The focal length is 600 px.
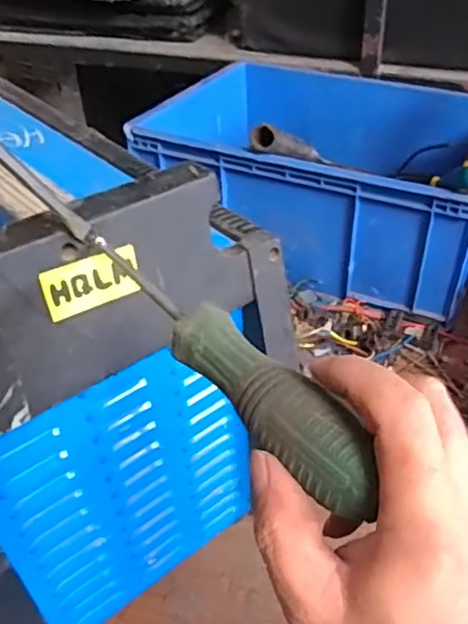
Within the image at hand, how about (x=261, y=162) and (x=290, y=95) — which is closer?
(x=261, y=162)

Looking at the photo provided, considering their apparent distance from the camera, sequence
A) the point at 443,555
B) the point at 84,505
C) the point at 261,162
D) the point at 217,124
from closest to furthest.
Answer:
the point at 443,555, the point at 84,505, the point at 261,162, the point at 217,124

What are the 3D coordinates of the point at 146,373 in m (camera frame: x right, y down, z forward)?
(-0.054, 0.041, 0.387)

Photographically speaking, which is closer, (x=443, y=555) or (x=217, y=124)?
(x=443, y=555)

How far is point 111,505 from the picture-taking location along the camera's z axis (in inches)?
16.40

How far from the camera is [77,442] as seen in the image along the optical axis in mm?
375

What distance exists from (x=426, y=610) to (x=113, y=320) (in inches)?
8.78

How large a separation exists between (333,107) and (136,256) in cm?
76.1

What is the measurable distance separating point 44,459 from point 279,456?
0.676 ft

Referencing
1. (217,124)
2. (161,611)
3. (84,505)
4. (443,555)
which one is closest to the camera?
(443,555)

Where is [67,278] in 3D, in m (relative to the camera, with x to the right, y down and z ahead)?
(-0.081, -0.014, 0.313)

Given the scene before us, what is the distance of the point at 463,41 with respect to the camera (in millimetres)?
983

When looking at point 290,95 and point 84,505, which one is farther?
point 290,95

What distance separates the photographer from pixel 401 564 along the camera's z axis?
17.1 cm

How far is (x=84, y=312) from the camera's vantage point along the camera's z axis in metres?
0.323

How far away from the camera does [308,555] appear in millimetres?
188

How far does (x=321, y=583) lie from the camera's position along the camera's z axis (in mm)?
184

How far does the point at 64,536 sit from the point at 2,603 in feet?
0.215

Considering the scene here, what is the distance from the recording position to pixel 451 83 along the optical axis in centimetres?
99.4

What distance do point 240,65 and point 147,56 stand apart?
0.221 m

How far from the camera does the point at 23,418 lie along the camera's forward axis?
0.317m

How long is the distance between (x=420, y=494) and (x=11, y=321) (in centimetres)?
21.2

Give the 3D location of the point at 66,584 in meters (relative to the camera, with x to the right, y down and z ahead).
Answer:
(-0.119, 0.197, 0.425)
